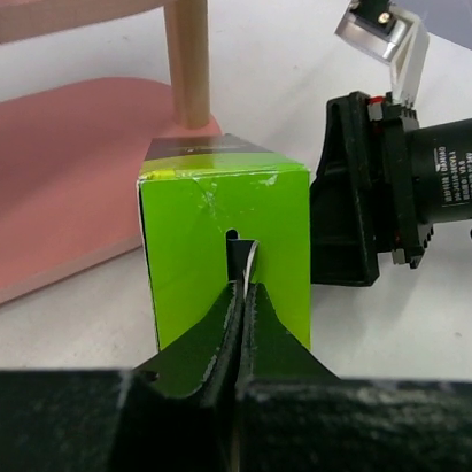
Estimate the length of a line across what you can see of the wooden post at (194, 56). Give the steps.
Physical size ~ 2.8 cm
Edge pixels: (169, 57), (208, 56)
Size in the image = sqrt((208 - 169)**2 + (57 - 56)**2) = 39 px
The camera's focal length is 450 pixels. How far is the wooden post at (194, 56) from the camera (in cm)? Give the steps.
Depth = focal length * physical size / size in the image = 450 * 2.8 / 39 = 32.3 cm
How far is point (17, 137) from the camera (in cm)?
35.2
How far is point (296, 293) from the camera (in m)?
0.151
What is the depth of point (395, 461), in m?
0.030
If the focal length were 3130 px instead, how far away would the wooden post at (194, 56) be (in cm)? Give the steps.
Depth = focal length * physical size / size in the image = 3130 * 2.8 / 39 = 224.7 cm
